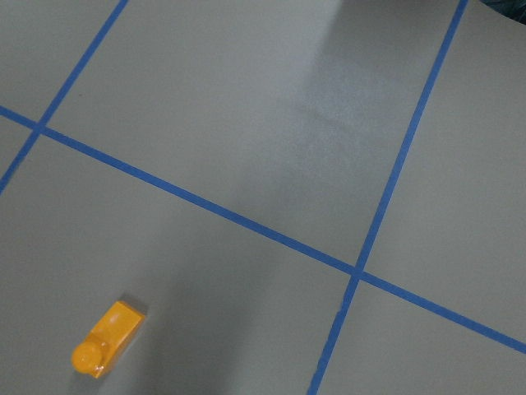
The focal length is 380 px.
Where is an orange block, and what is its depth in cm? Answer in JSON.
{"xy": [95, 355], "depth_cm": 33.9}
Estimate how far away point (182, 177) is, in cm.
43.5
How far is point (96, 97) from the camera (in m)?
0.452
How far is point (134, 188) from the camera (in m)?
0.429
